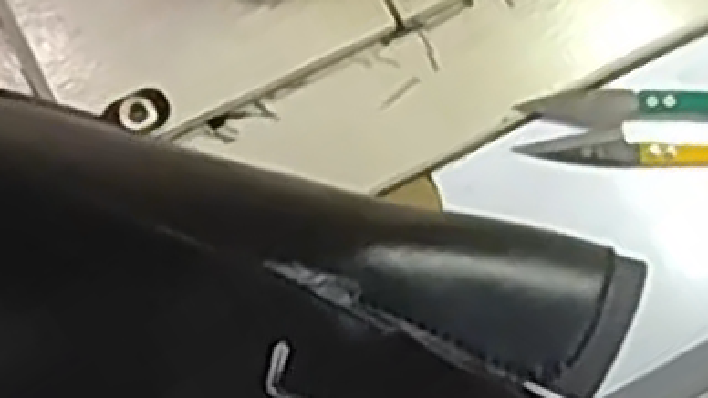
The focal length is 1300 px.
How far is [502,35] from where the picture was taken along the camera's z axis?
0.383 meters

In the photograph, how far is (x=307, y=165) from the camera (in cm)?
37.8

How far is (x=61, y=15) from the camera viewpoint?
0.375 metres

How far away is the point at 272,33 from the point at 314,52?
13 mm

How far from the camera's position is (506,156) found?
37.9 centimetres

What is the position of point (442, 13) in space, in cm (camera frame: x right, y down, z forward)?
(2.6, -5.5, 38.3)

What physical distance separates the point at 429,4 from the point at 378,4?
0.015 metres

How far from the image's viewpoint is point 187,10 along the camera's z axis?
374mm

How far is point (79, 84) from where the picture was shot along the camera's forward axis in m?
0.371

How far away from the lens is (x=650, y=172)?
1.223 ft

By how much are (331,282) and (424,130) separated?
17.1 cm

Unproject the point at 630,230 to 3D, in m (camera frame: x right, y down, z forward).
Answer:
(0.080, 0.009, 0.371)

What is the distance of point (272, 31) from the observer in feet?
1.233

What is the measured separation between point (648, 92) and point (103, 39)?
0.157 metres

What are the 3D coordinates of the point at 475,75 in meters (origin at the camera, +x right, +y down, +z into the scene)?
(0.036, -0.036, 0.381)

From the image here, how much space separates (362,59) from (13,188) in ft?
0.582

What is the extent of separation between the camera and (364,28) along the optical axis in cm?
37.7

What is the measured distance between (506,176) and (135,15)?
0.115 metres
